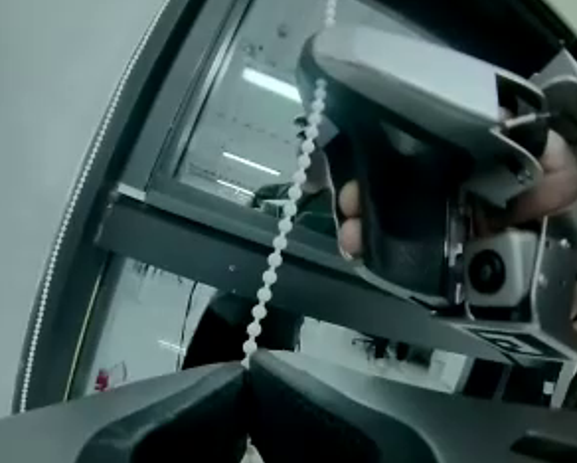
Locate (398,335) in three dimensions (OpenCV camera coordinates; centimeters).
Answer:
(16.3, 15.2, 42.3)

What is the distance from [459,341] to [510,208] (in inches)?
16.33

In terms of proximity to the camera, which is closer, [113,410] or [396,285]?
[113,410]

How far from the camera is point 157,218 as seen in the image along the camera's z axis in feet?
1.046

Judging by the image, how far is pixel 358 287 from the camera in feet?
1.296

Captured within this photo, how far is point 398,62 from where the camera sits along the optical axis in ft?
0.331

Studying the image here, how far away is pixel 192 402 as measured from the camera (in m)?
0.071

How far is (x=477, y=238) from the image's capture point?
12.9cm

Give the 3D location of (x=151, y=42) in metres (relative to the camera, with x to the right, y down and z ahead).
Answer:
(-0.147, -0.210, 0.269)

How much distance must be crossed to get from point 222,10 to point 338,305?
1.376 feet

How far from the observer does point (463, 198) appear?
5.48 inches

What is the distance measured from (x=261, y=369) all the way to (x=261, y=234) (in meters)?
0.256

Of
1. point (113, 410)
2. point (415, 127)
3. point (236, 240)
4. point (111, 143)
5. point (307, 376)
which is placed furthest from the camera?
point (236, 240)

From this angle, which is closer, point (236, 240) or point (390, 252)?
point (390, 252)

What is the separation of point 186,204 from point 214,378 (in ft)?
0.864

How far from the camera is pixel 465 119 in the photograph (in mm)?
103

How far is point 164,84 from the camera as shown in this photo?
30.5 cm

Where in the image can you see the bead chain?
(289,214)
